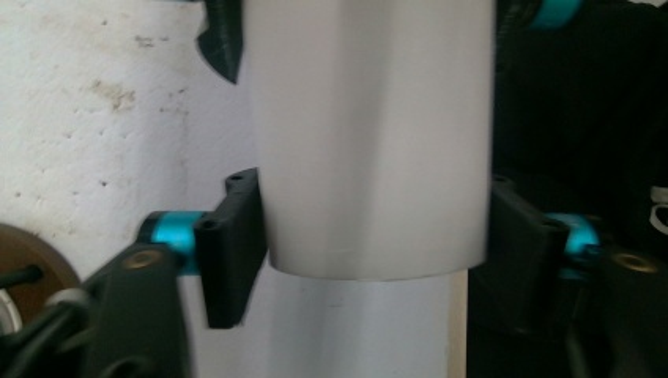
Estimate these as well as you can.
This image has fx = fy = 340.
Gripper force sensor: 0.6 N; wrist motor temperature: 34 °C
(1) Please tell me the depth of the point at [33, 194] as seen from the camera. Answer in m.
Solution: 0.164 metres
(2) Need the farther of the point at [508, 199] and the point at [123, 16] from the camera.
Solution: the point at [123, 16]
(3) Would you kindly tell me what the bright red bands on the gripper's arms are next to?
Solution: The bands are actually teal-blue rather than red, and they sit next to the black gripper parts.
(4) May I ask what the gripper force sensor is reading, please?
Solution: The gripper force sensor is reading 0.6 N.
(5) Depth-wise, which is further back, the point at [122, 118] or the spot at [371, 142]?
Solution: the point at [122, 118]
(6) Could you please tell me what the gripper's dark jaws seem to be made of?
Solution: Black plastic, by the look of it.
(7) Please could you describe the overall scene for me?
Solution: A pale, smooth, rounded object fills the upper middle of the view, with black gripper parts on both sides of it. Behind it on the left is a whitish surface with brownish marks and small specks, while the right side is mostly very dark. Part of a round brown object shows at the lower left edge.
